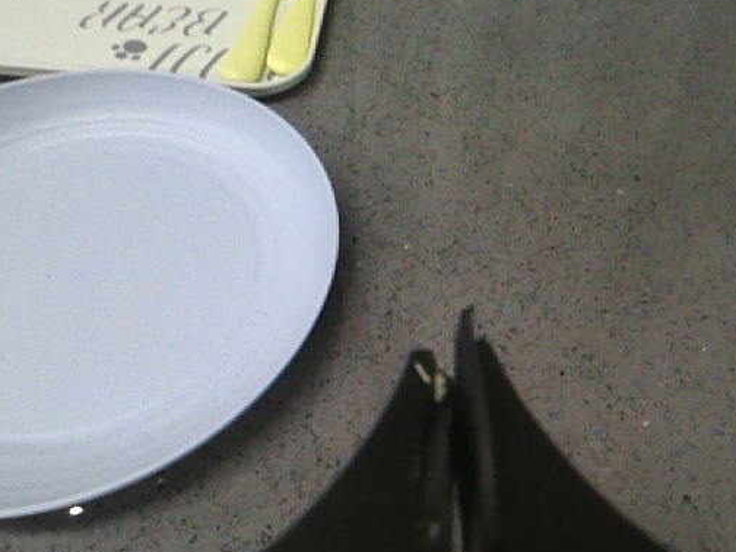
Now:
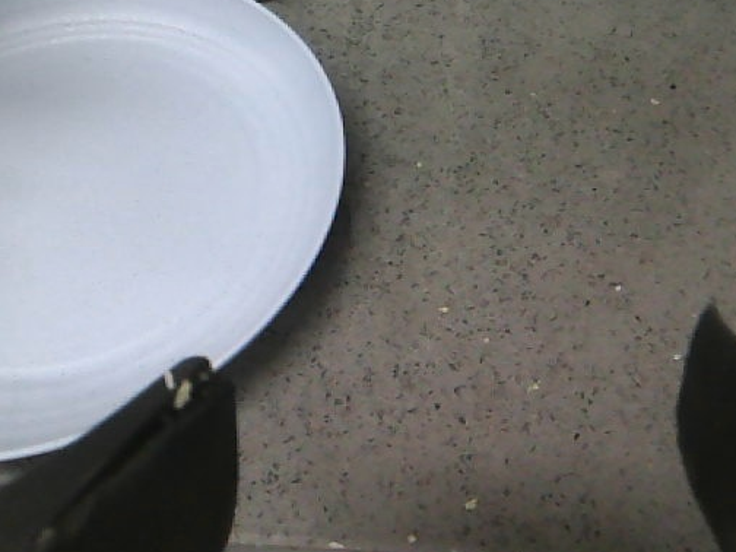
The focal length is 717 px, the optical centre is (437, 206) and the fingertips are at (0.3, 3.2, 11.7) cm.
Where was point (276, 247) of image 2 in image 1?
[273, 323]
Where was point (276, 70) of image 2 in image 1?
[277, 164]
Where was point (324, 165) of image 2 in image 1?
[320, 248]
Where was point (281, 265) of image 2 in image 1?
[277, 338]
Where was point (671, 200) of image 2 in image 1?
[637, 280]
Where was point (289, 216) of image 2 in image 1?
[286, 294]
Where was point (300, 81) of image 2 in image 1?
[299, 172]
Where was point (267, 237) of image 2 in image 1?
[265, 313]
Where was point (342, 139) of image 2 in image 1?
[336, 224]
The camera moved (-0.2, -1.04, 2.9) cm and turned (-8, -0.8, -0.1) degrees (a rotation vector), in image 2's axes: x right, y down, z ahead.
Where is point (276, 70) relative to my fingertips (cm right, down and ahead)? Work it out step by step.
Match in image 1: (277, 164)
Lens distortion: small, but the point shifts too little to triangulate reliably
Depth by eye ≈ 32.3 cm
Right of the camera = (x - centre x) * depth / focal length = (276 - 437) * 32.3 / 717 = -7.3 cm
Down from the camera = (y - centre y) * depth / focal length = (70 - 206) * 32.3 / 717 = -6.1 cm
Offset = (right, down, depth) - fingertips = (-7.3, -6.1, 32.3) - (0.3, 3.2, 11.7) = (-7.6, -9.3, 20.6) cm
Between the fingers? no
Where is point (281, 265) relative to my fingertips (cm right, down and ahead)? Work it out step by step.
Match in image 1: (277, 338)
Lens distortion: small
Corrected for the turn = (277, 338) rotated by (8, 0.8, 0.1) degrees = (290, 236)
Parallax in y = 236 - 265 = -29 px
Pixels from centre = 236 - 206 = 30 px
Depth = (focal length * move down - pixels from centre * move ahead) / parallax = (717 * (-1.04) - 30 * 2.9) / (-29) = (-745.68 - 87) / (-29) = -832.68 / (-29) = 28.7 cm
Right of the camera = (x - centre x) * depth / focal length = (281 - 437) * 28.7 / 717 = -6.2 cm
Down from the camera = (y - centre y) * depth / focal length = (265 - 206) * 28.7 / 717 = 2.4 cm
Offset = (right, down, depth) - fingertips = (-6.2, 2.4, 28.7) - (0.3, 3.2, 11.7) = (-6.5, -0.8, 17.0) cm
Between the fingers? no
